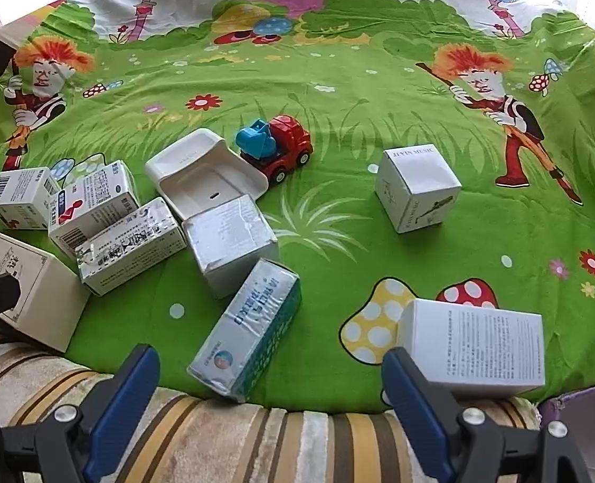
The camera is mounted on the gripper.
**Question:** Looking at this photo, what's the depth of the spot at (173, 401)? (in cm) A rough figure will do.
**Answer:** 14

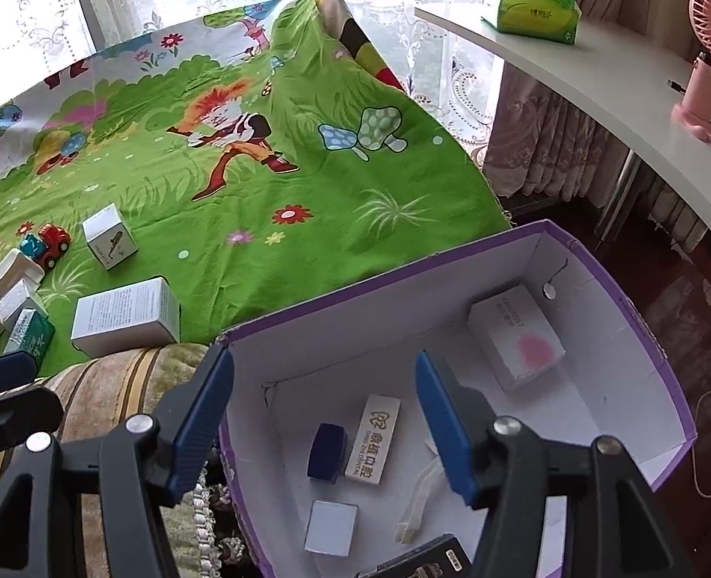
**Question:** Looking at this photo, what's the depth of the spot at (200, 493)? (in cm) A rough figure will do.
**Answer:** 16

